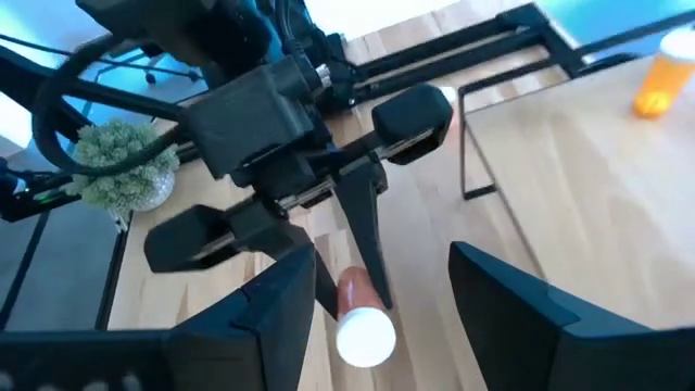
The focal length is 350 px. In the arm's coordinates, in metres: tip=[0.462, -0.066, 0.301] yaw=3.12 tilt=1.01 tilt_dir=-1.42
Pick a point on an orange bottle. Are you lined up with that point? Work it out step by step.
Orange bottle: pixel (365, 337)
Where the gripper would land if lowered vertically: (433, 358)
Offset right in the picture: about -0.022 m
Offset up in the picture: about -0.008 m (as if seen from straight overhead; perspective puts the point's pixel above the landing spot)
Picture right, in the arm's axes = (cos(yaw), sin(yaw)) = (cos(3.12), sin(3.12)) = (-1.000, 0.022)
Picture up, in the arm's axes = (-sin(yaw), cos(yaw)) = (-0.022, -1.000)
Move = offset right * picture right + offset up * picture up = -0.022 * (-1.000, 0.022) + (-0.008) * (-0.022, -1.000) = (0.022, 0.008) m
Goal = tip + move = (0.462, -0.066) + (0.022, 0.008) = (0.484, -0.058) m
Length of the move = sqrt(0.022^2 + 0.008^2) = 0.023 m
Lined up (within 0.02 m)? 0.023 >= 0.02, so no
